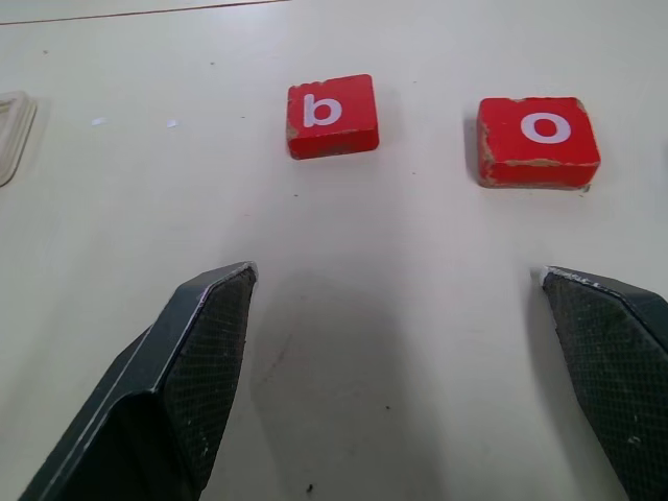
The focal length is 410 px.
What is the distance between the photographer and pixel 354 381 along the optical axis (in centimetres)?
9.8

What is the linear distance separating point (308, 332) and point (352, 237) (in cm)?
3.1

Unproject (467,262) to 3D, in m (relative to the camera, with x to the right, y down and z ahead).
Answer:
(0.037, 0.004, 0.111)

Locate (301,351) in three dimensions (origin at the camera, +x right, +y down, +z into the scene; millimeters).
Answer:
(-7, 26, 103)

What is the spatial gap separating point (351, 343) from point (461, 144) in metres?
0.075

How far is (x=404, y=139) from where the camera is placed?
0.449 feet

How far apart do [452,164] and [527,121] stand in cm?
2.4

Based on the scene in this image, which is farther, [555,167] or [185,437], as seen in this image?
[555,167]

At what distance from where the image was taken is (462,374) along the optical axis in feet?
0.314

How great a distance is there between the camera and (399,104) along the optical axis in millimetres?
145

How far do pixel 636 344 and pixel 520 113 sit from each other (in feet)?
0.252

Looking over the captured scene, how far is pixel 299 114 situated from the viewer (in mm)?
134

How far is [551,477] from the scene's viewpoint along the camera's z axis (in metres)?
0.082

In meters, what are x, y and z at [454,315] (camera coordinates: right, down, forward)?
(0.032, 0.017, 0.104)

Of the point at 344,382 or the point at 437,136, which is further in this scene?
the point at 437,136

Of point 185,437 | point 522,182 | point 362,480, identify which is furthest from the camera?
point 522,182

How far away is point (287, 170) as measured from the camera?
136 mm

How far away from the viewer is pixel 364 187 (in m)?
0.128

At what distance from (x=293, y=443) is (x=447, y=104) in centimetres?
11.7

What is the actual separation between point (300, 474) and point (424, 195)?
82mm

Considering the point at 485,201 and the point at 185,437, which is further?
the point at 485,201

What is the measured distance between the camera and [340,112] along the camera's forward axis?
132 millimetres

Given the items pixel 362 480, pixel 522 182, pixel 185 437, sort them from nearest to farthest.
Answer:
pixel 185 437 → pixel 362 480 → pixel 522 182
